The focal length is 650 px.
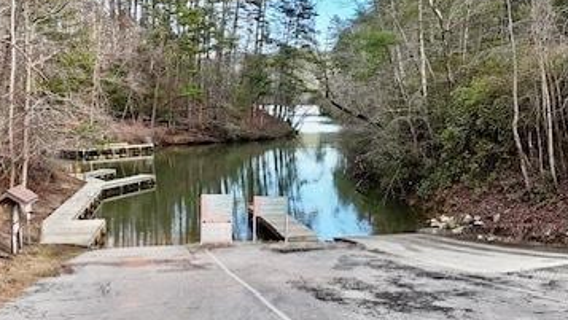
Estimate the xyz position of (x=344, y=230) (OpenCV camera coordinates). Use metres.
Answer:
(2.07, 2.38, 22.24)

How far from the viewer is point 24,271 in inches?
495

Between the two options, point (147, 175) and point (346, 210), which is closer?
point (346, 210)

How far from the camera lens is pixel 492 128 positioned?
2070 centimetres

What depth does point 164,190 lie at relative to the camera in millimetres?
31583

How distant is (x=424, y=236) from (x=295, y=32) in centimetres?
4261

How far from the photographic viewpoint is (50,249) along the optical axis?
15925 millimetres

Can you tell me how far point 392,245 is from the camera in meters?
15.7

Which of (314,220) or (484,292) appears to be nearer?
(484,292)

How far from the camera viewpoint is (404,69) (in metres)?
27.5

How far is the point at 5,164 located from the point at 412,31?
16.1 m

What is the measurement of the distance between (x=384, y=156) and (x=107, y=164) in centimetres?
2022

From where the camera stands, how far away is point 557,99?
18.4 meters

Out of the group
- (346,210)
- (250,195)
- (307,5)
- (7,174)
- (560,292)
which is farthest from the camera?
(307,5)

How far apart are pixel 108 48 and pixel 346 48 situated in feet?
44.7

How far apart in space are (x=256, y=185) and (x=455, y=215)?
53.4 ft

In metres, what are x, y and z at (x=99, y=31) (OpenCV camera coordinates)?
(-9.65, -6.76, 33.88)

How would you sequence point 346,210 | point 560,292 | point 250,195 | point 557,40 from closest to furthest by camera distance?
1. point 560,292
2. point 557,40
3. point 346,210
4. point 250,195

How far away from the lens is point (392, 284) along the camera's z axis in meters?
10.3

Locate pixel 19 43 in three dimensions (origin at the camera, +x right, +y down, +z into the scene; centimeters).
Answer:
(-797, -351, 1958)

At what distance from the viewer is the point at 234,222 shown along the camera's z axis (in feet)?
81.4

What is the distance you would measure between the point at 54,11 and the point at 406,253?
575 inches

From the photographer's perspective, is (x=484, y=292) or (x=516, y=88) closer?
(x=484, y=292)
